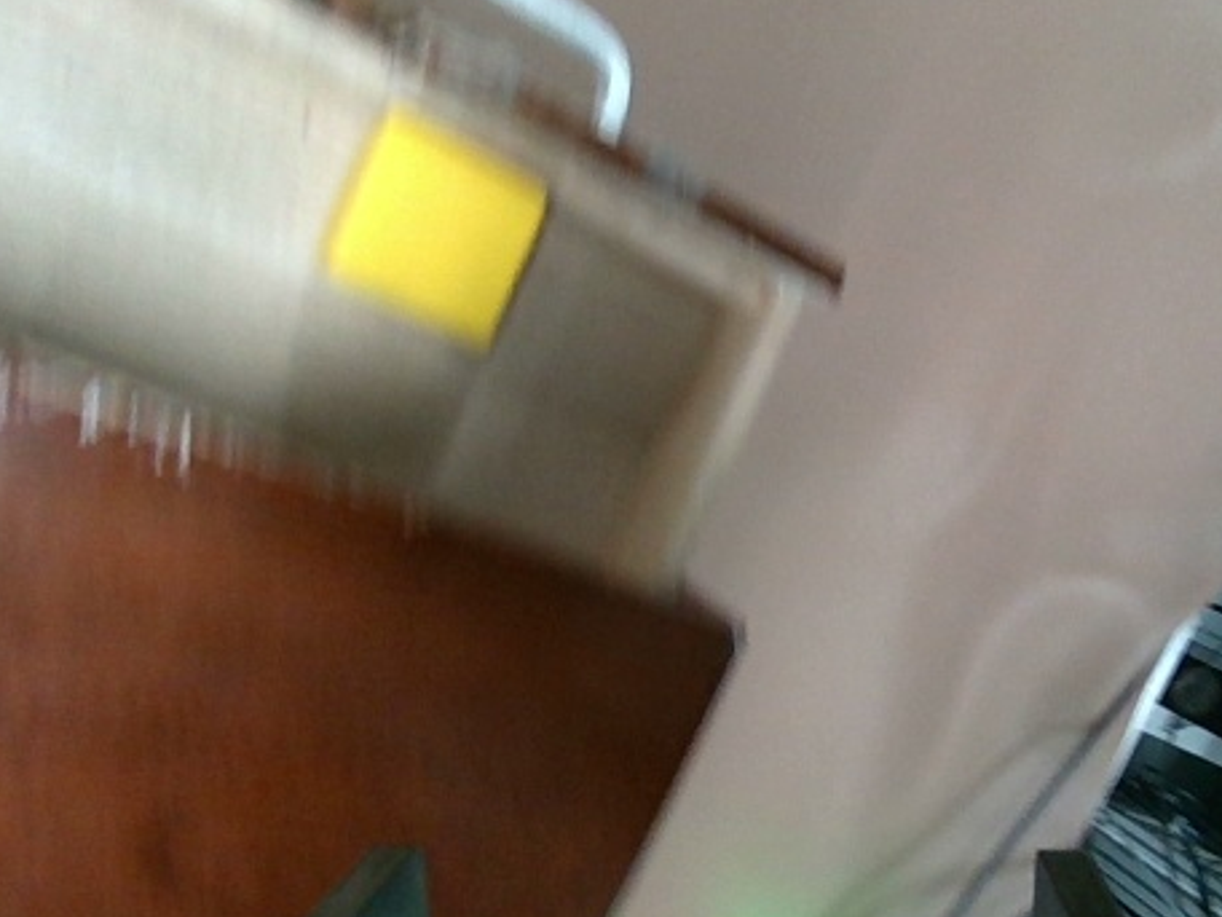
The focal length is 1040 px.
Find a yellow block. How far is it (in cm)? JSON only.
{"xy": [438, 229], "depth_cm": 30.3}
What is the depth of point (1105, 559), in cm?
70.6
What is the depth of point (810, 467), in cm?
57.8
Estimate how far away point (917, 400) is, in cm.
59.9
